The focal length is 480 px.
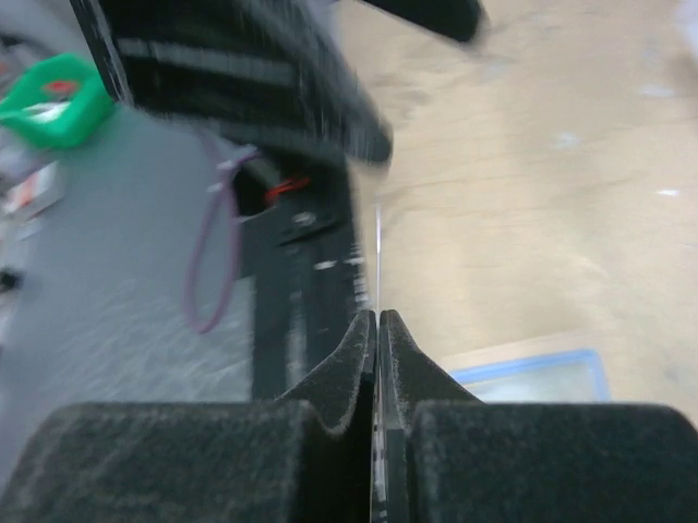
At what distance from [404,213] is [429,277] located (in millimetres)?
67

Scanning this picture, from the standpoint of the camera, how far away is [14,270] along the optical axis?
0.686 m

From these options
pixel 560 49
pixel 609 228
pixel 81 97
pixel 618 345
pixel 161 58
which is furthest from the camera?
pixel 81 97

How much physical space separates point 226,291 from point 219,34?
0.346 m

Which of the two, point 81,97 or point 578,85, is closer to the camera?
point 578,85

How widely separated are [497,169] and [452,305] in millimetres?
117

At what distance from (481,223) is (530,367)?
11.6 centimetres

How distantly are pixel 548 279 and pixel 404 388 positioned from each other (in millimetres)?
258

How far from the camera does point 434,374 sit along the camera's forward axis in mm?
91

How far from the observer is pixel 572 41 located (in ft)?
1.259

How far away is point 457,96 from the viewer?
0.422 metres

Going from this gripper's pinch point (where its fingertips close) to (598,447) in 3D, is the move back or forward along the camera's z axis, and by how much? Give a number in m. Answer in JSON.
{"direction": "back", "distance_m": 0.118}

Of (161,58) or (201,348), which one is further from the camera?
(201,348)

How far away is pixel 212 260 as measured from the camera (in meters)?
0.487

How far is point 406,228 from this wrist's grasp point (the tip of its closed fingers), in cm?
24.7

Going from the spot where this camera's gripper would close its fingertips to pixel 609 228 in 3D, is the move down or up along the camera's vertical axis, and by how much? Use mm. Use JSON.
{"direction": "up", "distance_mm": 40}

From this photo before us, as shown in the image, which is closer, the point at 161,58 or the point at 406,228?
the point at 161,58

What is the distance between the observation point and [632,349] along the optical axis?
26.6 cm

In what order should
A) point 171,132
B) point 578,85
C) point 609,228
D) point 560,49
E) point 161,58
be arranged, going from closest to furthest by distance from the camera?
1. point 161,58
2. point 609,228
3. point 578,85
4. point 560,49
5. point 171,132

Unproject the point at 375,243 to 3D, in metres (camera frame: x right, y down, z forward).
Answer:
(0.023, -0.015, 0.398)

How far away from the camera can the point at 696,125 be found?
30.1cm

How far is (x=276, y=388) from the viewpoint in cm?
37.7

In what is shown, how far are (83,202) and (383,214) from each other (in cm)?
49.0

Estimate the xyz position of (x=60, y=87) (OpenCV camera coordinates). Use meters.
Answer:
(-0.457, -0.277, 0.786)

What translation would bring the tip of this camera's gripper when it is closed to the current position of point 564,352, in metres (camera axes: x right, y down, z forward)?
(0.125, 0.039, 0.136)

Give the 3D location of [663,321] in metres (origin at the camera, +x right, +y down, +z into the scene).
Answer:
(0.185, 0.035, 0.263)

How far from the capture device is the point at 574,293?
29.7 centimetres
